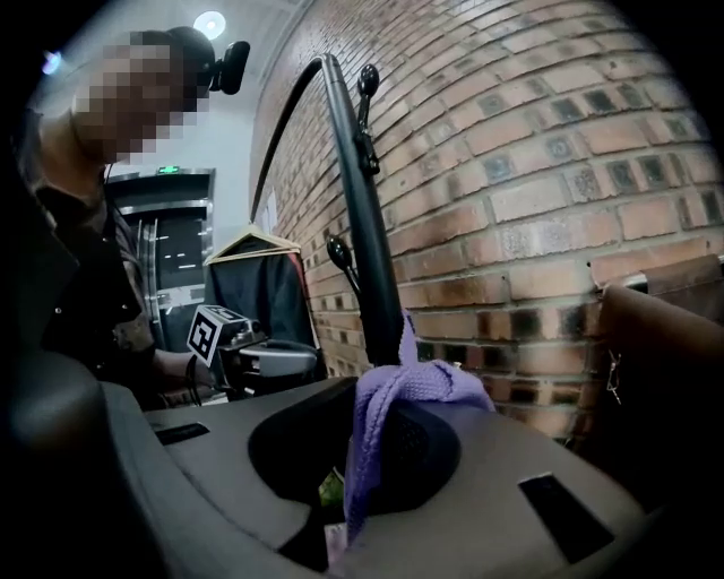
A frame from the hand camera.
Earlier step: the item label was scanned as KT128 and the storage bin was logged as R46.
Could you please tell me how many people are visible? One person.
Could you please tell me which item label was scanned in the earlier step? The item label scanned was KT128.
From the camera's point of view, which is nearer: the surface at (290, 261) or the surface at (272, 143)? The surface at (272, 143).
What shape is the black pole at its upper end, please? It is curved, bending over like an arch.
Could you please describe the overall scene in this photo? This is a fisheye view of an indoor space with a brick wall on the right and a person with a blurred face on the left. A black curved pole rises from a grey surface in the foreground, with a purple strap tied around its base. Behind it, dark fabric hangs on a hanger, and there is a dark doorway with a green sign above it.
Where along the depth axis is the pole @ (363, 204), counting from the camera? Approx. 11.2 centimetres.
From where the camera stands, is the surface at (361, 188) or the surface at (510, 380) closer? The surface at (361, 188).
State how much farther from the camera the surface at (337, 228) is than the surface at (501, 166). Approx. 33.9 centimetres.
